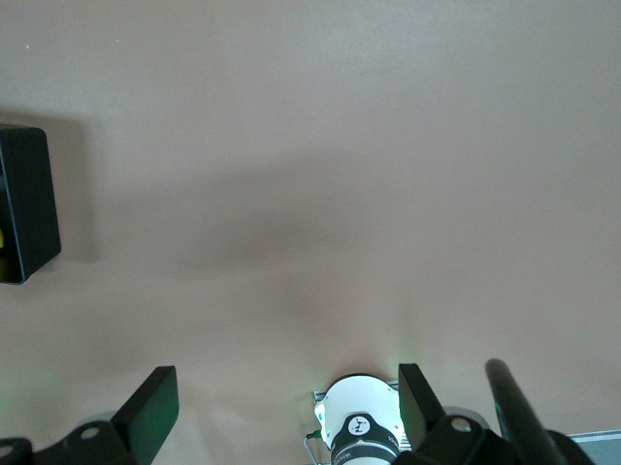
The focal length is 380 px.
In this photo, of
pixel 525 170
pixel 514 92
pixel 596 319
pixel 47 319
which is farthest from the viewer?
pixel 47 319

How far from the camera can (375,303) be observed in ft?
2.258

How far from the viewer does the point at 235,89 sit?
0.570m

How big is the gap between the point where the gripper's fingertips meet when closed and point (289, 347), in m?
0.593

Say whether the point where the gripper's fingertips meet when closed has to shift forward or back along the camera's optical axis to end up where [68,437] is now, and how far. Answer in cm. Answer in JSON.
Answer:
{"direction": "back", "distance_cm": 6.2}

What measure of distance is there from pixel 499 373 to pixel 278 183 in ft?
1.613

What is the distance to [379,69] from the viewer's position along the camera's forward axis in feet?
1.804

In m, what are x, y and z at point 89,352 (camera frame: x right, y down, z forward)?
(-0.459, 0.243, 0.765)

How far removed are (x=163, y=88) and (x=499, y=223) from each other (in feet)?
1.905

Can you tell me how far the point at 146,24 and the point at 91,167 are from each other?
246mm

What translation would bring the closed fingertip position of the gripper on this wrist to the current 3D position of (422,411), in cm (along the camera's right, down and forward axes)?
(4.5, -0.5, -4.8)

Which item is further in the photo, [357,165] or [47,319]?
[47,319]

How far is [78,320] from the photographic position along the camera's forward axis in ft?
2.421

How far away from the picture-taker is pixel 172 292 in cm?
70.3

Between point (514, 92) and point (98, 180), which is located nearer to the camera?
point (514, 92)

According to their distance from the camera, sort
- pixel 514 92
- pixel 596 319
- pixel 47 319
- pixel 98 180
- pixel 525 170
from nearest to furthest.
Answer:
pixel 514 92 < pixel 525 170 < pixel 98 180 < pixel 596 319 < pixel 47 319

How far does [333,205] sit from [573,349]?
535mm

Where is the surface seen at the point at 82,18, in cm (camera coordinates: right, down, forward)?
(-33.7, -31.6, 54.5)

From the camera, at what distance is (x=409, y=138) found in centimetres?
58.2

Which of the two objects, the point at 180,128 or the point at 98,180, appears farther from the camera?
the point at 98,180

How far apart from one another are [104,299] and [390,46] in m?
0.673

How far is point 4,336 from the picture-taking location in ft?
2.499

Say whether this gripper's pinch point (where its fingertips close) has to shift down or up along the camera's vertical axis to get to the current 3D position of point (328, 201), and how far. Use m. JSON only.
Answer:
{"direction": "up", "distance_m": 0.113}

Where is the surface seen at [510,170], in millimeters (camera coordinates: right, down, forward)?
(314, -100, 592)

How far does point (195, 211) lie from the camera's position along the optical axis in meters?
0.644

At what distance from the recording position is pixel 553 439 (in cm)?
9.5

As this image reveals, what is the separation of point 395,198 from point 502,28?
28.1 centimetres
